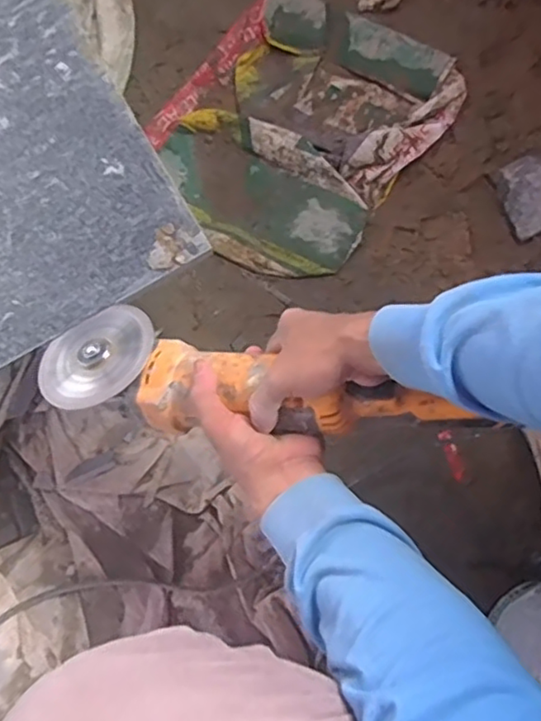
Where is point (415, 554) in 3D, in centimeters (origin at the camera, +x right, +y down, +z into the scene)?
(9.5, 12.5, 40.9)

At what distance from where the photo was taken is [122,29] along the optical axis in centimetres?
89.6

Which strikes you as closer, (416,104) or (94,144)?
(94,144)

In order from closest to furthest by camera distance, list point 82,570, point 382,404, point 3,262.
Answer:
point 382,404 → point 3,262 → point 82,570

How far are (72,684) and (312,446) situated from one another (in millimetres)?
254

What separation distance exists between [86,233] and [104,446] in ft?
0.91

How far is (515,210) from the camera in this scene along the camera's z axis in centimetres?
77.2

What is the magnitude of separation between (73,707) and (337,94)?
0.80 m

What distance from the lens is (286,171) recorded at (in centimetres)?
82.4

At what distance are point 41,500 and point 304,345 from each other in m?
0.45

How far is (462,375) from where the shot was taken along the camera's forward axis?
37.5 cm

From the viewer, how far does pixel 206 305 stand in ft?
2.61

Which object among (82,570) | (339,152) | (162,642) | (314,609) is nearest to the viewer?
(162,642)

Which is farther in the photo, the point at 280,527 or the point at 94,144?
the point at 94,144

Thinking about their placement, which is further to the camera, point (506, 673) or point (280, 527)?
point (280, 527)

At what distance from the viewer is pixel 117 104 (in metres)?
0.62

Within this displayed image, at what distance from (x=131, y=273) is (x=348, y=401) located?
0.24 meters

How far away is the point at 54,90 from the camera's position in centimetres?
63.8

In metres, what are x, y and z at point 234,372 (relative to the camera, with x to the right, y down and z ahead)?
(-0.028, 0.009, 0.514)

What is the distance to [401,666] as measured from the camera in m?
0.34

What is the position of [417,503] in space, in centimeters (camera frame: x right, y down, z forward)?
(17.0, 16.2, 71.8)

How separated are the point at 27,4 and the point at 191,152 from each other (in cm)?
26.1

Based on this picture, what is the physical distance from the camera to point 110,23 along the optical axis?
2.929 feet
